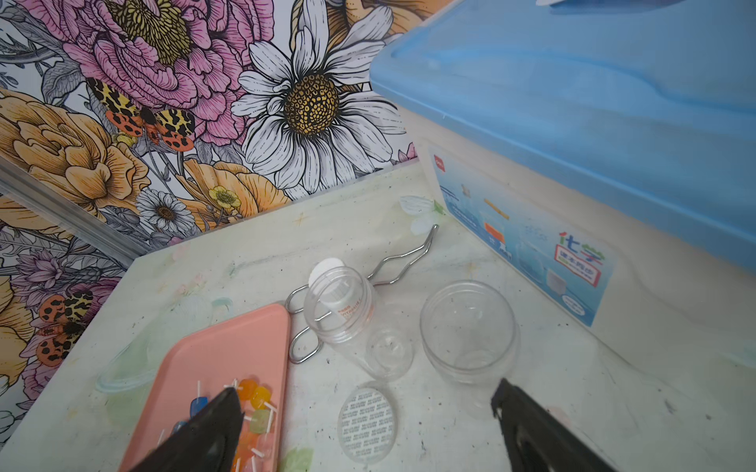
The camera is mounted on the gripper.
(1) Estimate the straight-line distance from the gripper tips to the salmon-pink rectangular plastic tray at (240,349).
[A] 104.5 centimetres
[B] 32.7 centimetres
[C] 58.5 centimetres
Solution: B
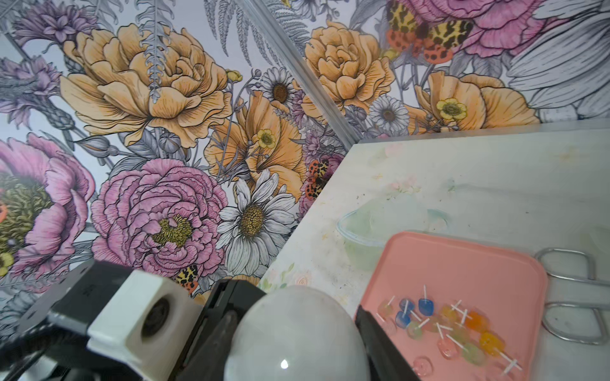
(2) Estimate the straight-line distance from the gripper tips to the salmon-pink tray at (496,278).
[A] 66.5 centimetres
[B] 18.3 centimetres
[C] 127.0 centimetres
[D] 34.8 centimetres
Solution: D
